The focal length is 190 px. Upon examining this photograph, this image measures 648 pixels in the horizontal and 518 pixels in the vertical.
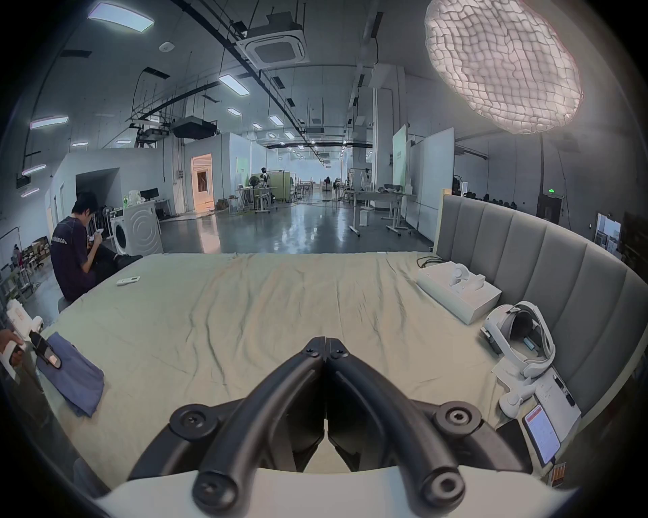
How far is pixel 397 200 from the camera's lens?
3.270 m

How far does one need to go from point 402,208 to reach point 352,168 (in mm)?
2958

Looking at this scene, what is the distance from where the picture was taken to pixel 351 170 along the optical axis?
6431 mm

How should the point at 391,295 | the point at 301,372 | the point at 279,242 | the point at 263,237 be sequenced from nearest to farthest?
the point at 301,372
the point at 391,295
the point at 279,242
the point at 263,237

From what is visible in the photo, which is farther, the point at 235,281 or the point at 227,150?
the point at 227,150

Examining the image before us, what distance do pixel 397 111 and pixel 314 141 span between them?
331.5 centimetres

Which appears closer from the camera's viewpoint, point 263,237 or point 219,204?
point 263,237

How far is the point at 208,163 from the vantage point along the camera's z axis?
19.707ft

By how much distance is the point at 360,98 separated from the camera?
17.059 feet

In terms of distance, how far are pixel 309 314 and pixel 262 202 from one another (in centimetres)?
576.2

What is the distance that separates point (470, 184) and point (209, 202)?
9730 millimetres

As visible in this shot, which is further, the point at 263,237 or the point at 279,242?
the point at 263,237

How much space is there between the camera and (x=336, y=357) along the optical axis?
0.079m

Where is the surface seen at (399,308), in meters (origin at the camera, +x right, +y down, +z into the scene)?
(0.240, 0.158, 0.572)

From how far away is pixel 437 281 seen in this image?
601mm

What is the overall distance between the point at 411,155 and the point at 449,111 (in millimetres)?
3962

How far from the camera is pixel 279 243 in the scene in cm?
294.4

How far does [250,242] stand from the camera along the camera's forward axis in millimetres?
2984

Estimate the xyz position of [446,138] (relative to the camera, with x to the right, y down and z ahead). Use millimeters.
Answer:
(1733, -1711, 2006)

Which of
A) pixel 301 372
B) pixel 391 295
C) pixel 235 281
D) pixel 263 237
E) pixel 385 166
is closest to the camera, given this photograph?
pixel 301 372

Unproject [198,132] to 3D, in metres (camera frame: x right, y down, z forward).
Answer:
(-4.540, -4.615, 5.008)

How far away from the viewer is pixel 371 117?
559.9cm

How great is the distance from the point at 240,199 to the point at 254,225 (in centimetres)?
291.9
